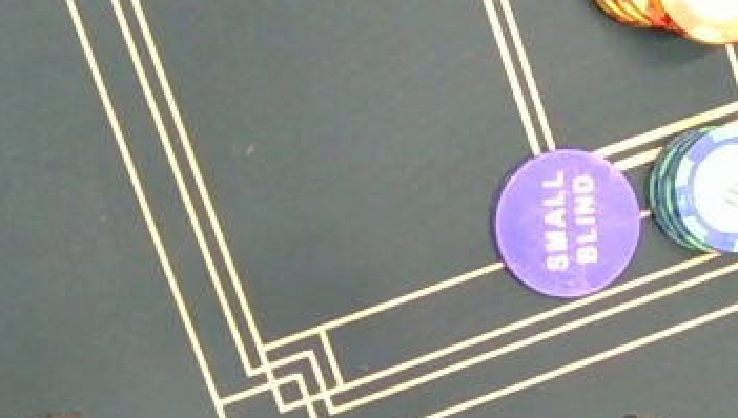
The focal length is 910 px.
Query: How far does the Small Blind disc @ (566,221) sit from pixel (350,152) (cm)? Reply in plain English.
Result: Measured point to point, pixel (350,152) and the Small Blind disc @ (566,221) are 7.2 centimetres apart.
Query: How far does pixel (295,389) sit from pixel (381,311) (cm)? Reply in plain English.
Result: Measured point to point, pixel (381,311) and pixel (295,389) are 3.7 centimetres apart.
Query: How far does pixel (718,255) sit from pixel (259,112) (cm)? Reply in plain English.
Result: Measured point to point, pixel (259,112) and pixel (718,255) are 15.6 centimetres apart.
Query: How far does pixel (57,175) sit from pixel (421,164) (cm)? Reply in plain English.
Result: Measured point to point, pixel (421,164) and pixel (57,175) are 11.3 centimetres apart.
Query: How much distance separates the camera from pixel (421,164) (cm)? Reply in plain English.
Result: From the lens, pixel (421,164) is about 28.9 centimetres away.
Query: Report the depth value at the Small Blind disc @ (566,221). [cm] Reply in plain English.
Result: The camera sees the Small Blind disc @ (566,221) at a depth of 28.7 centimetres.
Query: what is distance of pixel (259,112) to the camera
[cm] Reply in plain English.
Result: The z-distance from the camera to pixel (259,112) is 28.7 centimetres.
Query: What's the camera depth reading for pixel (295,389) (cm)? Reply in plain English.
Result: Pixel (295,389) is at a depth of 28.7 centimetres.
